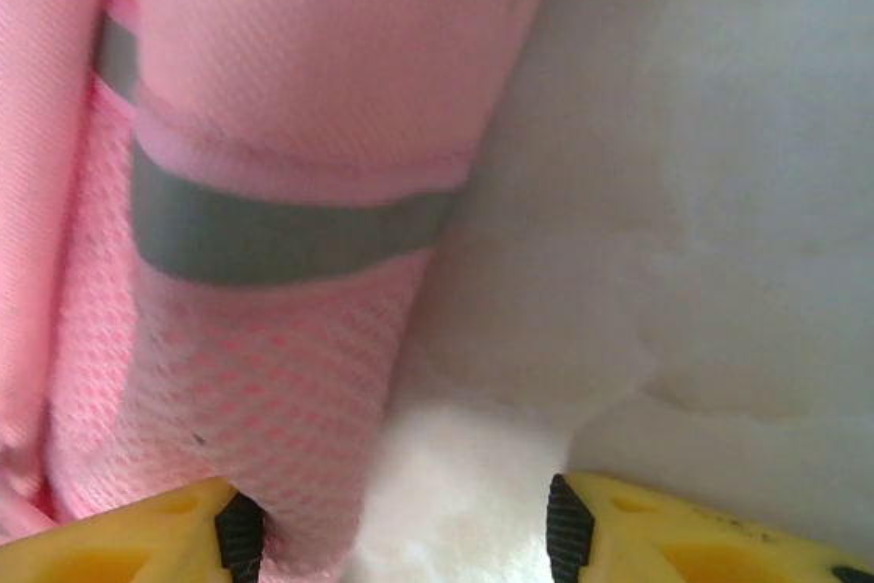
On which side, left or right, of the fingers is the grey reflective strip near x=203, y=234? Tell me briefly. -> For alignment with the grey reflective strip near x=203, y=234, the direction of travel is left.
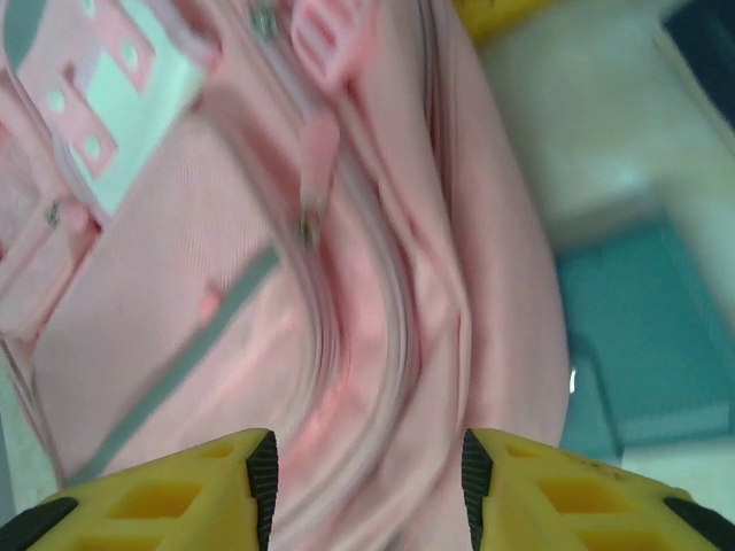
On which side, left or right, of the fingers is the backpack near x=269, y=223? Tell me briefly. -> For alignment with the backpack near x=269, y=223, the direction of travel is left.
